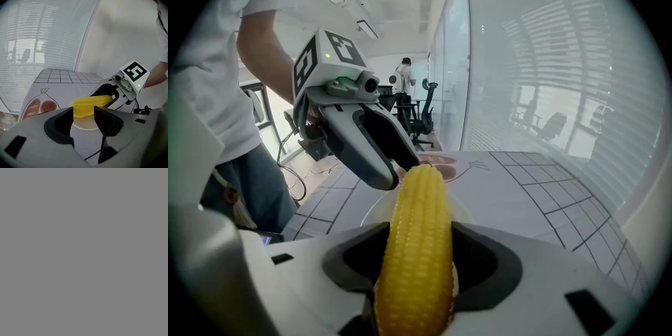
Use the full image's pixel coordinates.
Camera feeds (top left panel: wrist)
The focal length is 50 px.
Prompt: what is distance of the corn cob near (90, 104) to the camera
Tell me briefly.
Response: It's roughly 11.9 centimetres from the lens.

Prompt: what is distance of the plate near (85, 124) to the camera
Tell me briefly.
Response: It's roughly 11.0 centimetres from the lens.

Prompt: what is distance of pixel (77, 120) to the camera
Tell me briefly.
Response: It's roughly 11.3 centimetres from the lens.

